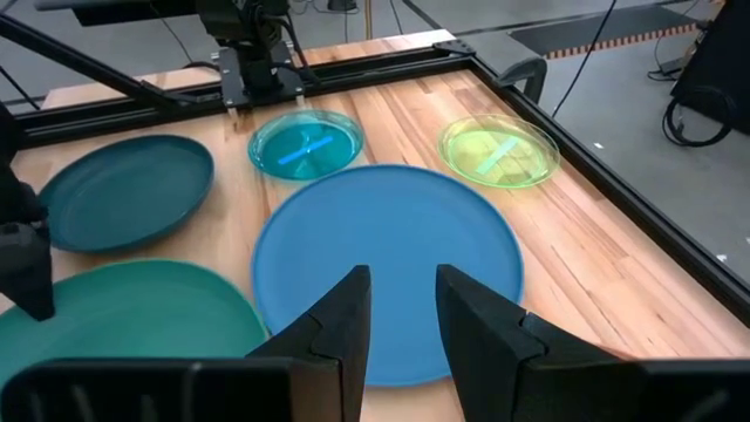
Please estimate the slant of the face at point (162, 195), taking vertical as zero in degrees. 88
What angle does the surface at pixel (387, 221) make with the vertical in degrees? 90
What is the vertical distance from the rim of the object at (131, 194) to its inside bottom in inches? 0.7
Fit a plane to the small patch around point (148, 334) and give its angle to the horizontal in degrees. 7
